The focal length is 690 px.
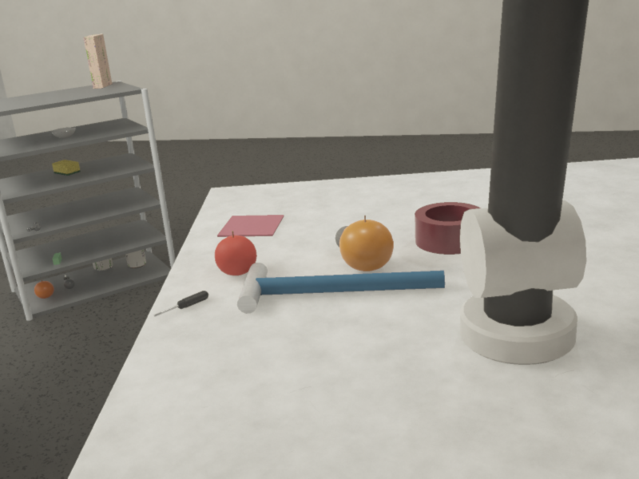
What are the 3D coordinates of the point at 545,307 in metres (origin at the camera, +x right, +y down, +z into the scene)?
(0.252, 0.076, 0.773)

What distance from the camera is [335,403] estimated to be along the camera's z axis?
725 millimetres

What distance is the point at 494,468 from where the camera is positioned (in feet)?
2.022

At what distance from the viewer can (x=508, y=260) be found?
731mm

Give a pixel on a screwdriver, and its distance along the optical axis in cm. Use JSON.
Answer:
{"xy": [188, 302], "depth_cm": 95.5}

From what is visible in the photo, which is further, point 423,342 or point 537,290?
point 423,342

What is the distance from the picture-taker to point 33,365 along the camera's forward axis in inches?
85.57

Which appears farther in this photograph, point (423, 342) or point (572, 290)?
point (572, 290)

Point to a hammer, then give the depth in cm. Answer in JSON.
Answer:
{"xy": [331, 283], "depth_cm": 95.4}

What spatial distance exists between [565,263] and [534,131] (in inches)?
6.10

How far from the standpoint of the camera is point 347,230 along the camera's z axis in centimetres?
101.0

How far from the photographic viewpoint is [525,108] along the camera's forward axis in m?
0.662

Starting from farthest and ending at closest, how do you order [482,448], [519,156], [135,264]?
1. [135,264]
2. [519,156]
3. [482,448]

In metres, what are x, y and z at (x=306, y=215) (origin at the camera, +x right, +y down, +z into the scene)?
(-0.024, -0.045, 1.279)

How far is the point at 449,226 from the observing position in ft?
3.429

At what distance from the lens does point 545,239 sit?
734 millimetres

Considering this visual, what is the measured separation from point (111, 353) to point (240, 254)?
135.5cm

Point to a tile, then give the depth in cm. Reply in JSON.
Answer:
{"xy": [252, 225], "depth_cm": 123.9}

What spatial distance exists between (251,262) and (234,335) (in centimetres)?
17.6

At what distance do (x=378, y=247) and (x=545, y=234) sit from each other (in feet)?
0.983
